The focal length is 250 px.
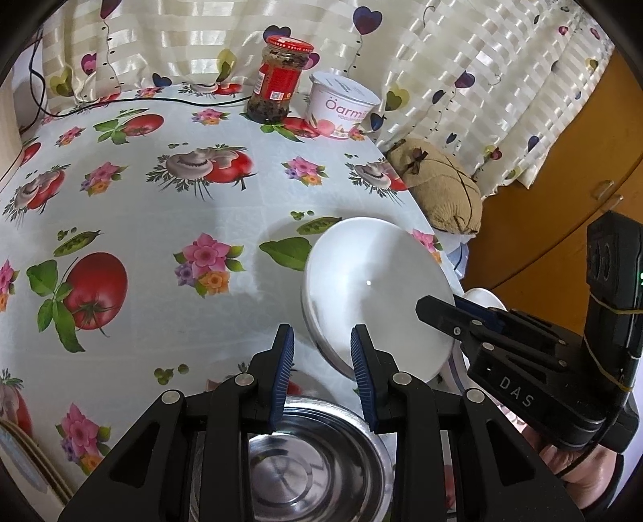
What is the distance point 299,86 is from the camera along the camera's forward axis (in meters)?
0.40

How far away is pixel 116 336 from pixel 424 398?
18.8 cm

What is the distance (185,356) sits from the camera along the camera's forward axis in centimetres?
14.4

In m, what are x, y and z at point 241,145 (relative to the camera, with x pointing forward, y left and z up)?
(0.270, 0.098, 0.156)

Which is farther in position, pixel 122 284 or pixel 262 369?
pixel 122 284

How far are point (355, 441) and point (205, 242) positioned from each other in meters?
0.19

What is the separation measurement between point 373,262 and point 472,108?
2.296ft

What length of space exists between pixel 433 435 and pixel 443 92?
60.9 cm

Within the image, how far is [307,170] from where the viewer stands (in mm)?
285

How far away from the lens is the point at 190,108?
28.4 cm

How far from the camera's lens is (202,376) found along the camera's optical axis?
5.57 inches

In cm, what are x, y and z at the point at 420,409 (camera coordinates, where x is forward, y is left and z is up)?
(6.1, -3.0, -4.2)

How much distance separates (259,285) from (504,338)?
6.80 inches

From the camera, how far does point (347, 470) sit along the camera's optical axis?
0.425 feet

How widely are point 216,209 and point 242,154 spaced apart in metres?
0.10

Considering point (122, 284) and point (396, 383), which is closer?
point (396, 383)

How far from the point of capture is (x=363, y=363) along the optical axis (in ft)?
0.29

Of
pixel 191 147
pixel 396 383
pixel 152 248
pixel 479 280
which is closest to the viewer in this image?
pixel 396 383

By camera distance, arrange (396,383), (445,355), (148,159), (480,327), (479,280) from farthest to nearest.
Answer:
1. (479,280)
2. (148,159)
3. (445,355)
4. (480,327)
5. (396,383)

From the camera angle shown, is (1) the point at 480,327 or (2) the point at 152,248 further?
(2) the point at 152,248

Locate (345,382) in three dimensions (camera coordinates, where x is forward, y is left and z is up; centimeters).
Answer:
(17.5, -1.9, -8.6)

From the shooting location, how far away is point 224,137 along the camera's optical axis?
26.9 centimetres

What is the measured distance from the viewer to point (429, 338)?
0.15m
